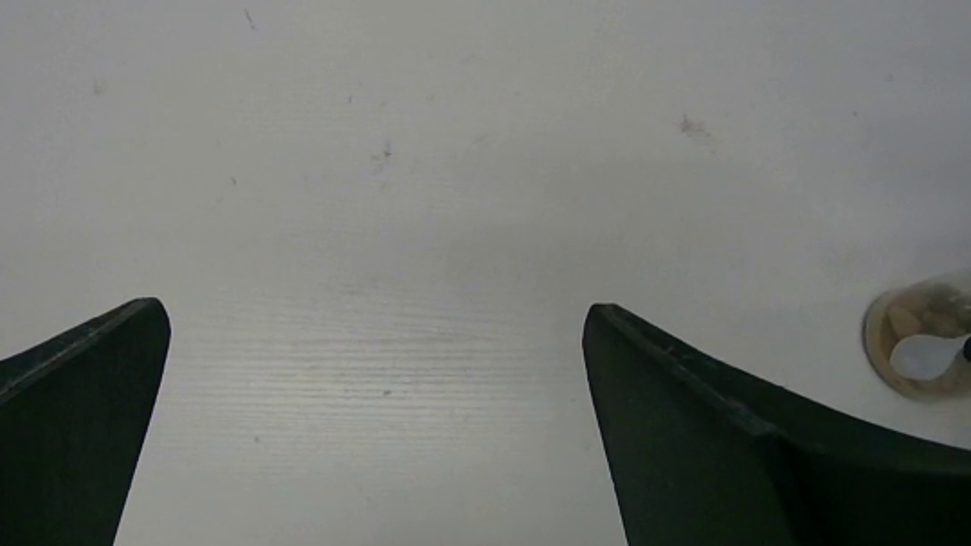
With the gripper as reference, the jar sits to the right.
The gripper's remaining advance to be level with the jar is 14.0cm.
